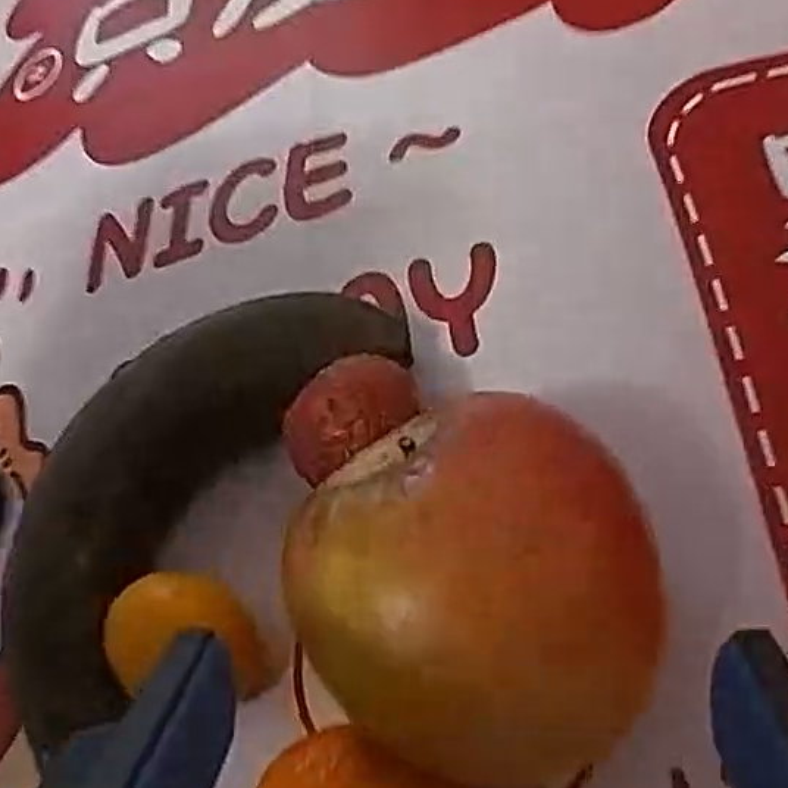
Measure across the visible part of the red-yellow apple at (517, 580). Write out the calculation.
Actual size ~ 5.7 cm
Endpoints: (338, 697), (637, 503)
Apparent size = sqrt((637 - 338)**2 + (697 - 503)**2) = 356 px
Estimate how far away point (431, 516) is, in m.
0.132
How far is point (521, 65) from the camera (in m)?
0.254
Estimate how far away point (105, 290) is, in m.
0.261
